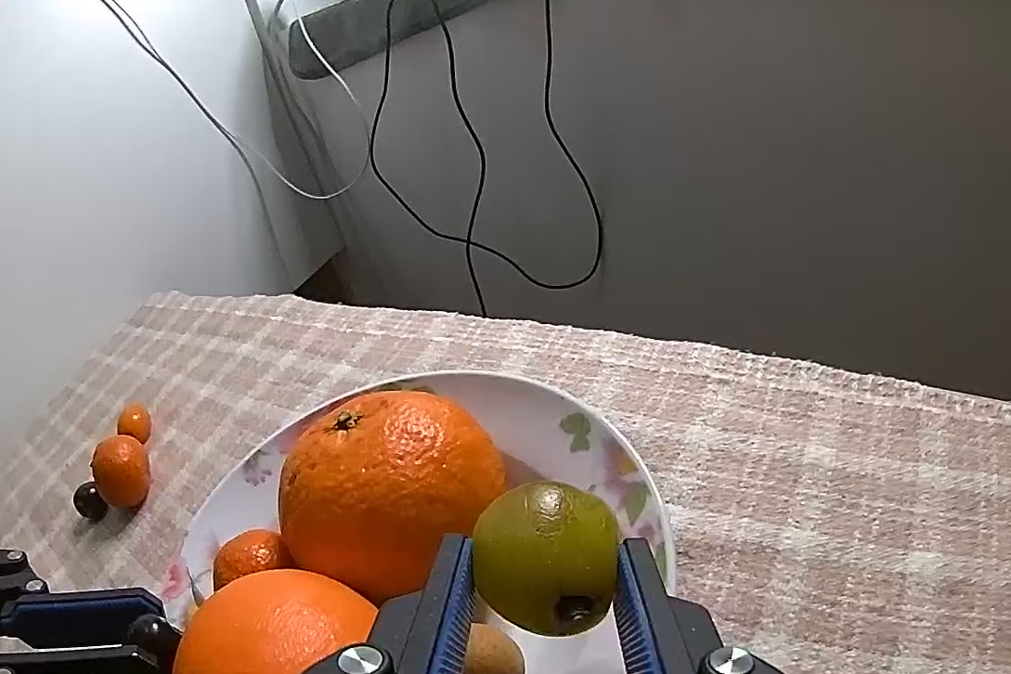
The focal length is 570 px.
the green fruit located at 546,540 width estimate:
1.2 inches
